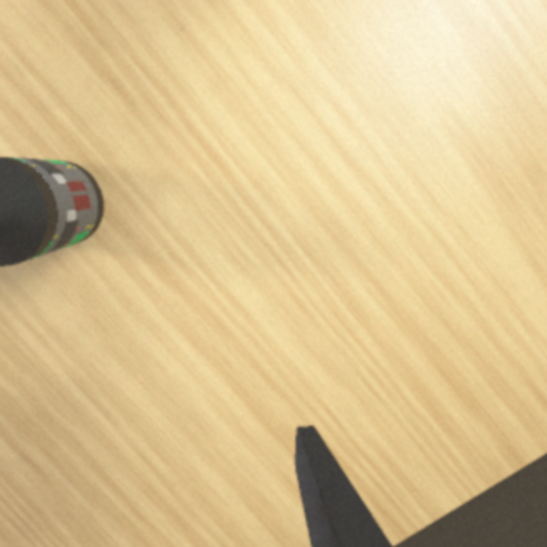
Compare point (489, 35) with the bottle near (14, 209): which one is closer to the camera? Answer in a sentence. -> Out of point (489, 35) and the bottle near (14, 209), closest to the camera is the bottle near (14, 209).
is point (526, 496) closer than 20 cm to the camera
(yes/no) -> No.
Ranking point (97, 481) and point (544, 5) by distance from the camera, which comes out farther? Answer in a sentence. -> Out of point (97, 481) and point (544, 5), the one further from the camera is point (97, 481).
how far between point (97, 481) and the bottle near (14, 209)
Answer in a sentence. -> distance from point (97, 481) to the bottle near (14, 209) is roughly 28.1 cm
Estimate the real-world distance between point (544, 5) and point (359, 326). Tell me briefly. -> Point (544, 5) and point (359, 326) sit about 25.1 cm from each other.
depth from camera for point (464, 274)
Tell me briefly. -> Looking through the camera, point (464, 274) is about 40.1 cm away.
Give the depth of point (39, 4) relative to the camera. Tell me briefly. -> Point (39, 4) is at a depth of 36.4 cm.
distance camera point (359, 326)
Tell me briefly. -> Point (359, 326) lies at roughly 40.9 cm from the camera.
